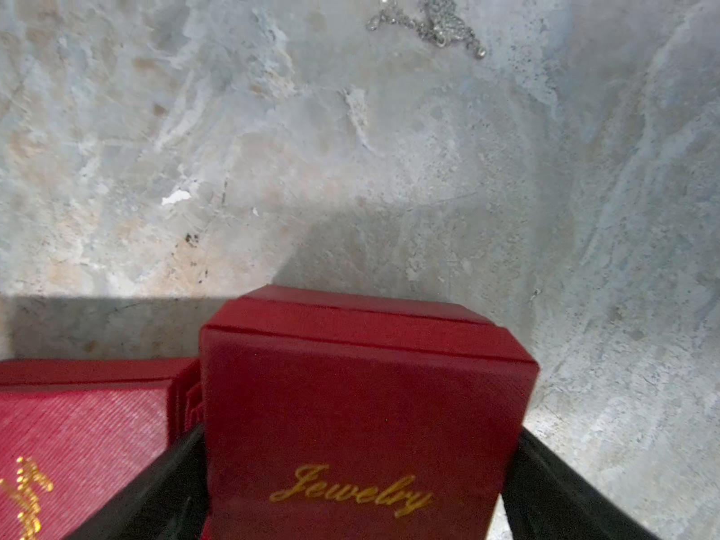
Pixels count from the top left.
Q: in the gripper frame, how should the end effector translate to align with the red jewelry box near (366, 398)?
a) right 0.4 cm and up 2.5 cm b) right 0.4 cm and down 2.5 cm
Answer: a)
